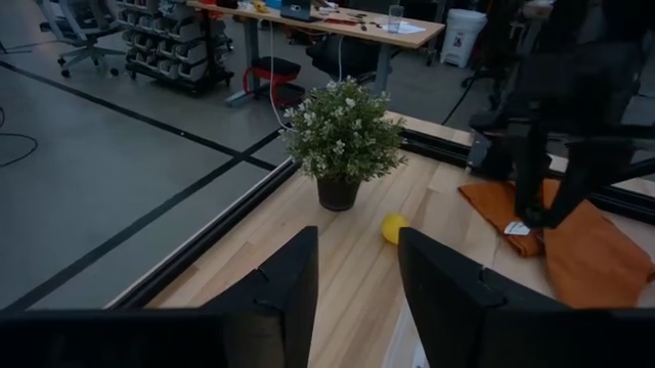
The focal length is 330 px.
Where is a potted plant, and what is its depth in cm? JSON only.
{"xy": [342, 139], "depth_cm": 47.1}
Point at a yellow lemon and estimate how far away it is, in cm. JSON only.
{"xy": [392, 219], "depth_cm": 53.4}
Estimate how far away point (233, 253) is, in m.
0.503
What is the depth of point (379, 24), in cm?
235.4
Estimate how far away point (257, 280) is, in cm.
6.9
